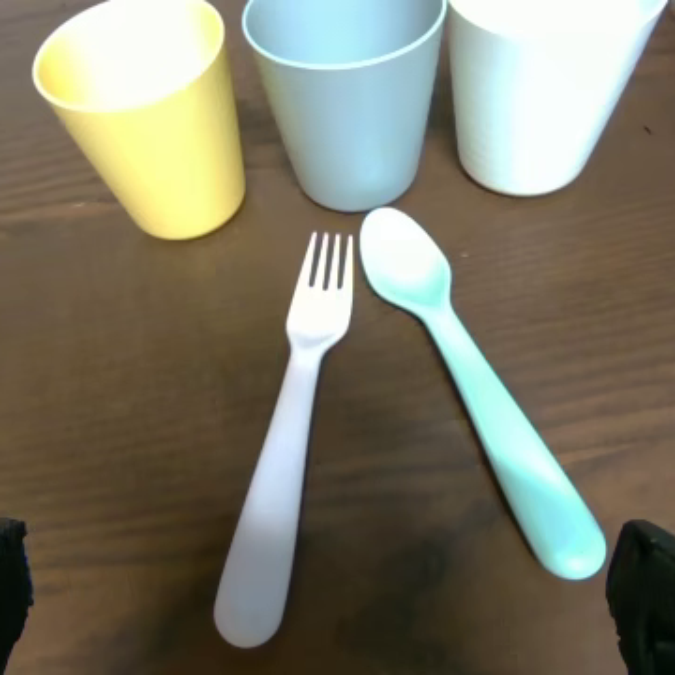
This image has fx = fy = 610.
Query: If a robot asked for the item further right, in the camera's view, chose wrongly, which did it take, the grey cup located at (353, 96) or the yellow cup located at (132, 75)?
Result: The yellow cup
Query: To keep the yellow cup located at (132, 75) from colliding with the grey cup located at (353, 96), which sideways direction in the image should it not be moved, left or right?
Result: Right
